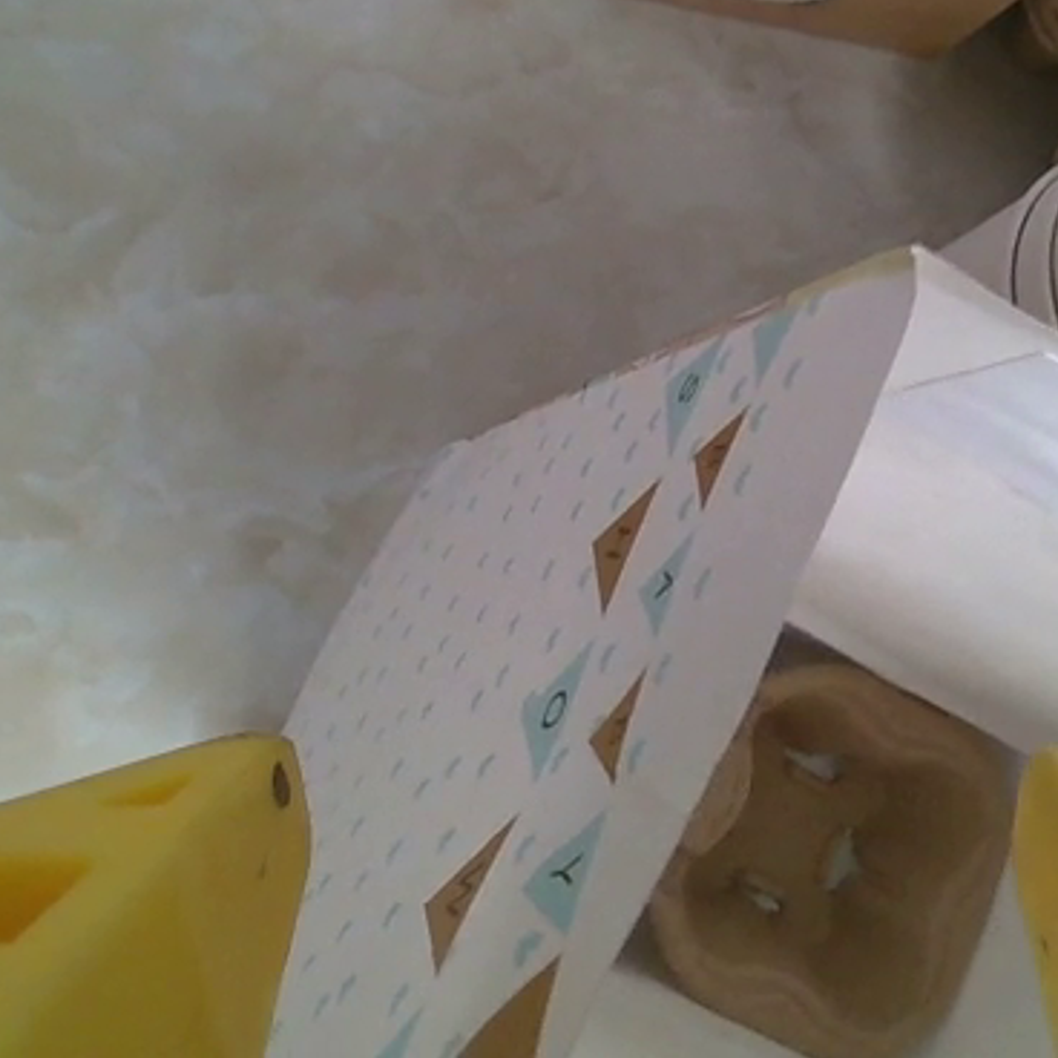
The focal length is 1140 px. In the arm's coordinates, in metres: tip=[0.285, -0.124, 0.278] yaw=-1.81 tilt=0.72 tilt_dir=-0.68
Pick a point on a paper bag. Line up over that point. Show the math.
Paper bag: pixel (587, 662)
Where the gripper would land: (601, 767)
Gap right in the picture ≈ 0.006 m
Gap up in the picture ≈ 0.009 m
Picture right, in the arm's axes = (cos(yaw), sin(yaw)) = (cos(-1.81), sin(-1.81)) = (-0.237, -0.972)
Picture up, in the arm's axes = (-sin(yaw), cos(yaw)) = (0.972, -0.237)
Move = gap right × picture right + gap up × picture up = 0.006 × (-0.237, -0.972) + 0.009 × (0.972, -0.237) = (0.007, -0.008) m
Goal = tip + move = (0.285, -0.124) + (0.007, -0.008) = (0.292, -0.132) m
Length of the move = √(0.007² + (-0.008)²) = 0.011 m
Lined up before the move (within 0.02 m)? 0.011 < 0.02, so yes
